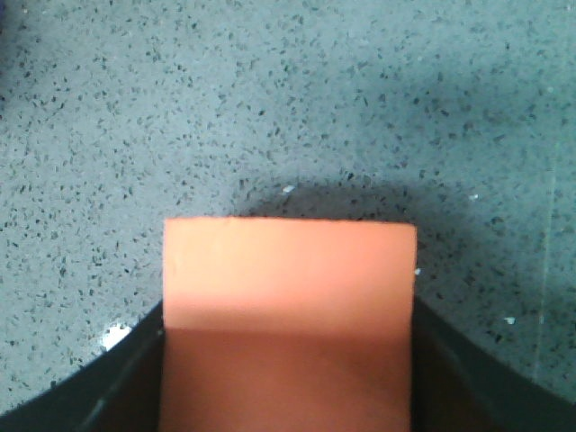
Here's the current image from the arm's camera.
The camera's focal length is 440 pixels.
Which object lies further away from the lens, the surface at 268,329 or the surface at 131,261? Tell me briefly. I think the surface at 131,261.
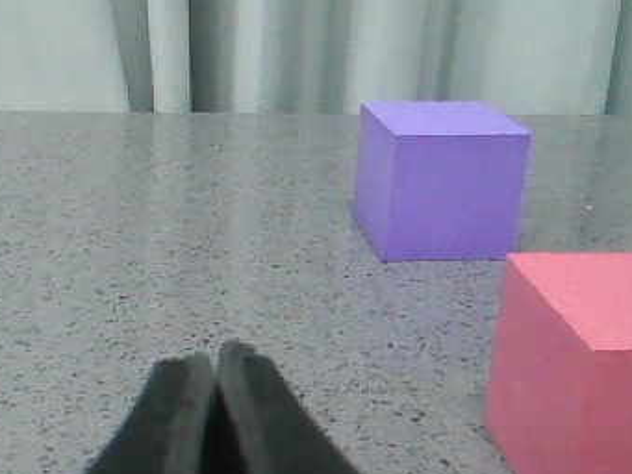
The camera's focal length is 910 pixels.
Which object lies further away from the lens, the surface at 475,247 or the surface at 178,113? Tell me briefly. I think the surface at 178,113.
